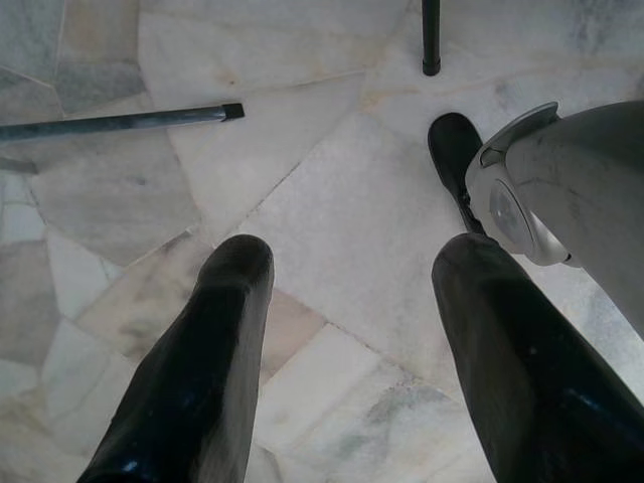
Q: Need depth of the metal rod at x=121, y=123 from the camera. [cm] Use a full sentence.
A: The camera is separated from the metal rod at x=121, y=123 by 49.2 centimetres.
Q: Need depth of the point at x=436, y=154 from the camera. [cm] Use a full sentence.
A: The camera is separated from the point at x=436, y=154 by 56.0 centimetres.
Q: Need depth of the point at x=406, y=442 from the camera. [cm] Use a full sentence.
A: The camera is separated from the point at x=406, y=442 by 68.3 centimetres.
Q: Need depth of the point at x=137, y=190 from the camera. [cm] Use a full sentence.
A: The camera is separated from the point at x=137, y=190 by 66.4 centimetres.
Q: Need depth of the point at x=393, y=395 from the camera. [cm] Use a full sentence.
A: The camera is separated from the point at x=393, y=395 by 66.6 centimetres.
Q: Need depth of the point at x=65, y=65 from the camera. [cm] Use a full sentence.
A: The camera is separated from the point at x=65, y=65 by 63.4 centimetres.
